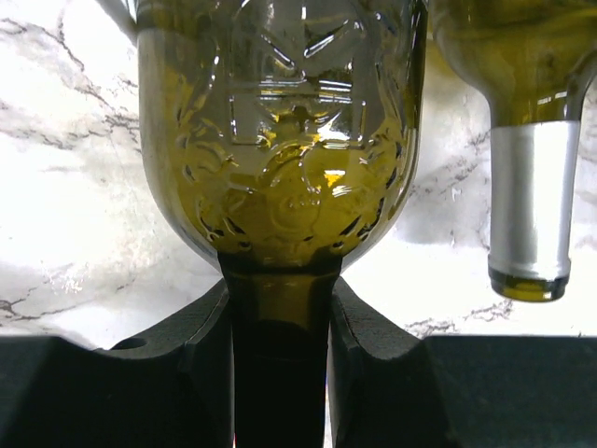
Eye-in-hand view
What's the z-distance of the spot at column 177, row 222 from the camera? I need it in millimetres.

~82 millimetres.

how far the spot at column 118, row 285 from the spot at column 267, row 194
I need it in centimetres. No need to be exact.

~12 centimetres.

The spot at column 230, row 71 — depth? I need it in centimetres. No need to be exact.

~7 centimetres.

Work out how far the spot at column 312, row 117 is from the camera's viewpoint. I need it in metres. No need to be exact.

~0.07 metres.

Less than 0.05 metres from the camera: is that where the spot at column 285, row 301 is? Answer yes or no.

No.

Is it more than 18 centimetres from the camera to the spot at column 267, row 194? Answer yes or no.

No.

